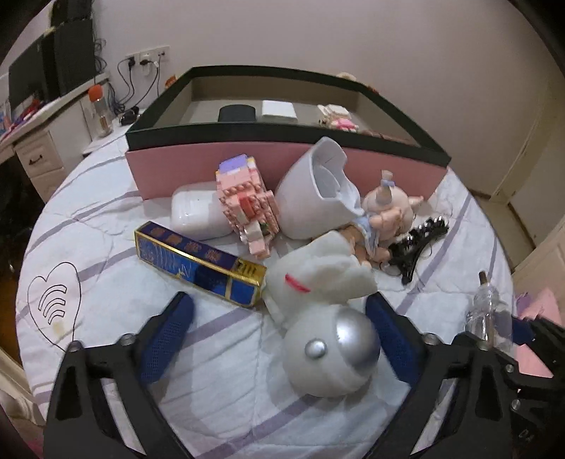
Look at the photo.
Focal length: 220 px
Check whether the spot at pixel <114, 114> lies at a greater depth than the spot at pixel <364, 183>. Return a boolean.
true
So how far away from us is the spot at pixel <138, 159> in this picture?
It's 12.3 cm away.
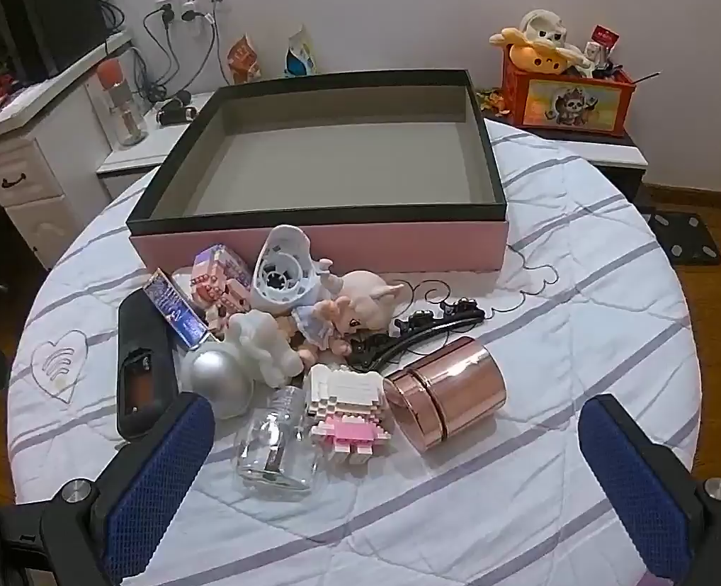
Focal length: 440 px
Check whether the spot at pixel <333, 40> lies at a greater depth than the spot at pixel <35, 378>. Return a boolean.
true
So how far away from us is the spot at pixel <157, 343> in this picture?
It's 26.5 cm away.
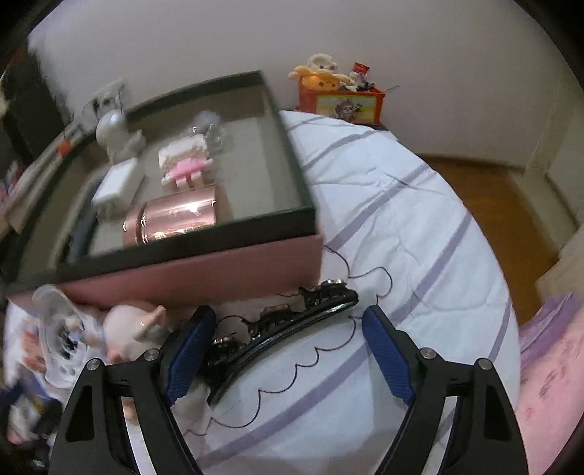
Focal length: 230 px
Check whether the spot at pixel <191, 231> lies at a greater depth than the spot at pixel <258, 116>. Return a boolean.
false
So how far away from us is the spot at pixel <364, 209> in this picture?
It's 14.5 cm away.
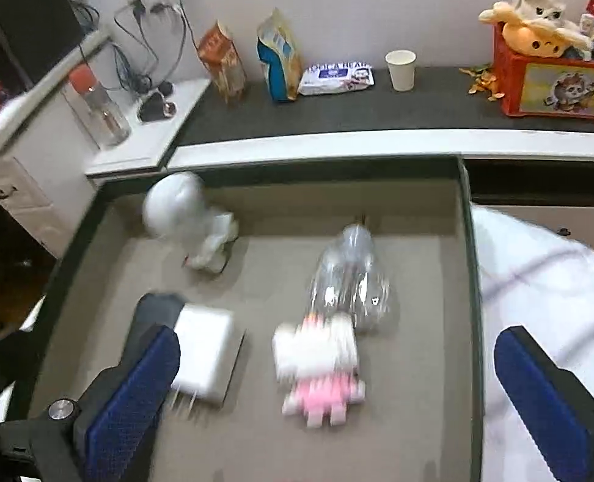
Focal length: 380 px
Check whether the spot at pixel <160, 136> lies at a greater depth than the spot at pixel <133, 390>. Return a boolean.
true
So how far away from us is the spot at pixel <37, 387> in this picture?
It's 21.0 cm away.
